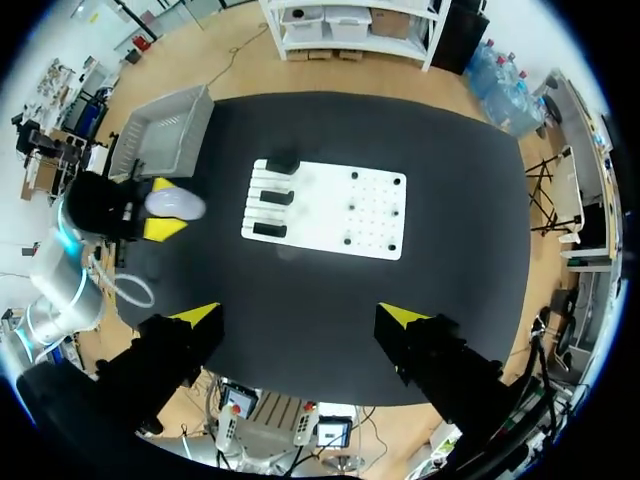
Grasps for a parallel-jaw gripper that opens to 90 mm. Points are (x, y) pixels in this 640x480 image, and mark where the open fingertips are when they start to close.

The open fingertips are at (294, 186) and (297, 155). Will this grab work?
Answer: Yes

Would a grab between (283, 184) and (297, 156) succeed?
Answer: Yes

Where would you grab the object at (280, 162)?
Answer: [[266, 174], [306, 167]]

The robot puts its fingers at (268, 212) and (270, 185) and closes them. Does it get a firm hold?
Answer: Yes

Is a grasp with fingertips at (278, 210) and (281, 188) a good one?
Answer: Yes

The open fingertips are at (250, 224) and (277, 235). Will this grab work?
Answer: No

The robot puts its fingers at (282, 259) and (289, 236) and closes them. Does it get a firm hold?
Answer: No

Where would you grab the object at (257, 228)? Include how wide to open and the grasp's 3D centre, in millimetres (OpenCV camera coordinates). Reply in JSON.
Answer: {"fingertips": [[272, 242], [275, 220]], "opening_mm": 40, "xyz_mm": [-60, -3, 381]}

